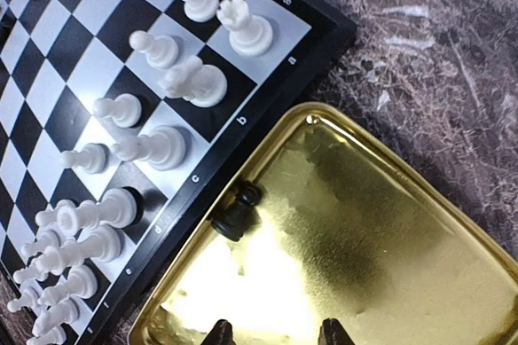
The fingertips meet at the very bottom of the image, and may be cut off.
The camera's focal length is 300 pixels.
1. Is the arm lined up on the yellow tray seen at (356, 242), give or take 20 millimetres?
No
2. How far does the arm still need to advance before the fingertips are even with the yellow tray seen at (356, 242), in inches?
1.7 inches
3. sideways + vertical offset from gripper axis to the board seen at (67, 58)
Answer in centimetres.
Left by 12.0 centimetres, then up by 9.1 centimetres
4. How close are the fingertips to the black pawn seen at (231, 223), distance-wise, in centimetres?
5.3 centimetres
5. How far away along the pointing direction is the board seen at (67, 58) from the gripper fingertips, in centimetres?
9.1 centimetres
